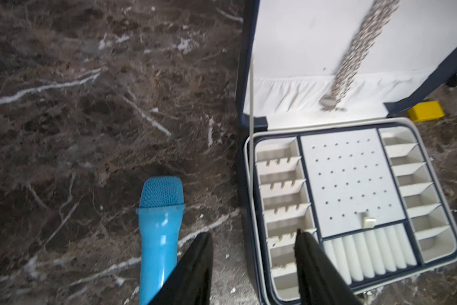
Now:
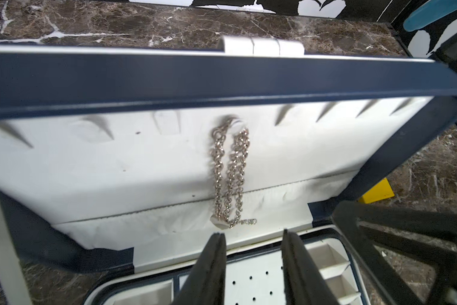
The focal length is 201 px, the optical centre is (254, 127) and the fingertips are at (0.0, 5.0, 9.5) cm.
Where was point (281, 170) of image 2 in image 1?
[388, 53]
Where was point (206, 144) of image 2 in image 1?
[365, 11]
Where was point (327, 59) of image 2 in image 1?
out of view
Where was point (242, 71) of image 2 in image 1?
out of view
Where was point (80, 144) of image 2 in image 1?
out of view
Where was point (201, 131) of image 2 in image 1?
out of view
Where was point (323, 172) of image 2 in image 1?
[411, 63]
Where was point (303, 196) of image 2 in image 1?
[385, 89]
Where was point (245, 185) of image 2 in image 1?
[362, 62]
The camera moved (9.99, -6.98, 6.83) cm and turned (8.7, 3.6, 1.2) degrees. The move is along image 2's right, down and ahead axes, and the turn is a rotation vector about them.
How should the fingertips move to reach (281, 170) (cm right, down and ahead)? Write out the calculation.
Match in image 1: (388, 53)
Lens distortion: small, but non-square pixels can throw off triangulation
Depth ≈ 14.5 cm
Right of the camera = (x - centre x) · depth / focal length = (281 - 254) · 14.5 / 201 = 1.9 cm
Down from the camera = (y - centre y) · depth / focal length = (170 - 127) · 14.5 / 201 = 3.1 cm
Offset = (right, down, depth) - fingertips = (1.9, 3.1, 14.5) - (0.0, 5.0, 9.5) = (1.9, -1.9, 5.0) cm
If I closed now, would that point be between the fingertips? no
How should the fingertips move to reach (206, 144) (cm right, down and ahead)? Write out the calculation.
Match in image 1: (365, 11)
Lens distortion: small
Corrected for the turn = (365, 11) rotated by (-8.7, -3.6, -1.2) degrees = (340, 50)
Parallax in x = 340 - 206 = 134 px
Pixels from centre = 340 - 254 = 86 px
Depth = (focal length · move right - pixels from centre · move ahead) / parallax = (201 · 9.99 - 86 · 6.83) / 134 = (2007.99 - 587.38) / 134 = 1420.61 / 134 = 10.6 cm
Right of the camera = (x - centre x) · depth / focal length = (206 - 254) · 10.6 / 201 = -2.5 cm
Down from the camera = (y - centre y) · depth / focal length = (144 - 127) · 10.6 / 201 = 0.9 cm
Offset = (right, down, depth) - fingertips = (-2.5, 0.9, 10.6) - (0.0, 5.0, 9.5) = (-2.5, -4.1, 1.1) cm
If I closed now, would that point be between the fingertips? no
